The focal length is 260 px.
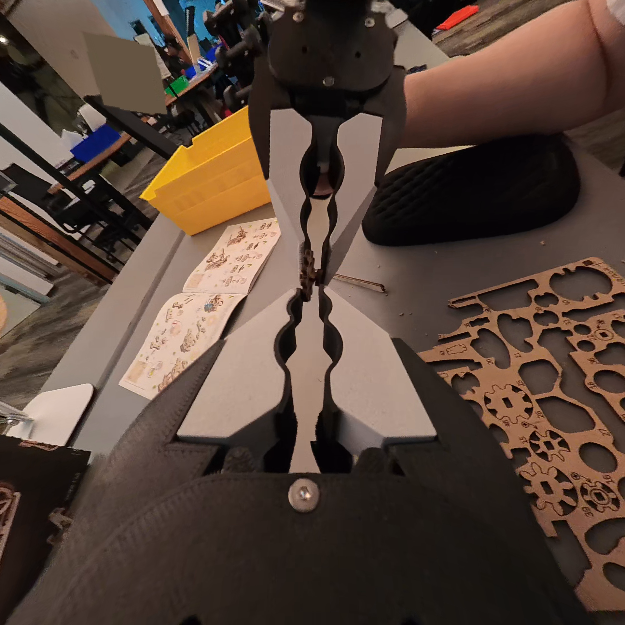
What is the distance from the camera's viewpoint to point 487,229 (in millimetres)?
228

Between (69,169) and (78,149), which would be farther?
(69,169)

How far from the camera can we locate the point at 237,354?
0.089m

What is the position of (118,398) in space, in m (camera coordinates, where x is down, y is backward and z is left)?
(0.107, -0.327, 0.243)

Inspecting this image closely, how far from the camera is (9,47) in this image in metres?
4.732

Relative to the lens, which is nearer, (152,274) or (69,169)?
(152,274)

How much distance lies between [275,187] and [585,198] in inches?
9.97

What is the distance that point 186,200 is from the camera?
0.455m

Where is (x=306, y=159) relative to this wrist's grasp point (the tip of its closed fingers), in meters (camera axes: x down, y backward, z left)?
(-0.075, -0.001, 0.003)

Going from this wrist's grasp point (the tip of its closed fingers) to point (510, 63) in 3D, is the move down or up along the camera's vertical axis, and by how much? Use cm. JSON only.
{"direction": "up", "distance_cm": 20.1}

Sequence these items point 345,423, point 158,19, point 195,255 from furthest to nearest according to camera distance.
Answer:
point 158,19, point 195,255, point 345,423

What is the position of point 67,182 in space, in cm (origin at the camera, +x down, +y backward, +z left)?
(-73.9, -148.7, 138.7)

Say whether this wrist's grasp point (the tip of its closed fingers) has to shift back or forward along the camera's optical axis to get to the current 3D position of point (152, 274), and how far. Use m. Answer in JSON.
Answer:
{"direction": "forward", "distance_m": 0.349}

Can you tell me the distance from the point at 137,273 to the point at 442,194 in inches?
22.22

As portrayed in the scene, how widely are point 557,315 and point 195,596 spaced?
0.226 meters

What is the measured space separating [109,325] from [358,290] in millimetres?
446

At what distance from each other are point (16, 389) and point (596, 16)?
345.5 cm

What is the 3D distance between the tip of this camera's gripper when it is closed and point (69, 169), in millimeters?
2702

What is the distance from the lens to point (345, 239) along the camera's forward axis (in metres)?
0.151

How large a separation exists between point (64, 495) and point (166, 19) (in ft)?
22.598

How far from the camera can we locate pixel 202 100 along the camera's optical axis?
364.8 centimetres

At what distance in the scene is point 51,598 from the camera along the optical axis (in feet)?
0.137

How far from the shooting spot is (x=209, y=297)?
359 millimetres

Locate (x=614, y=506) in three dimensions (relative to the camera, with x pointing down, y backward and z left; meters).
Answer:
(0.088, -0.120, -0.138)

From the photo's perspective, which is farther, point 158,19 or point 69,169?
point 158,19

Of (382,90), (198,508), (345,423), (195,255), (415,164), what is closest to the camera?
(198,508)

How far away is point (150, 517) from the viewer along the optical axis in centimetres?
4.7
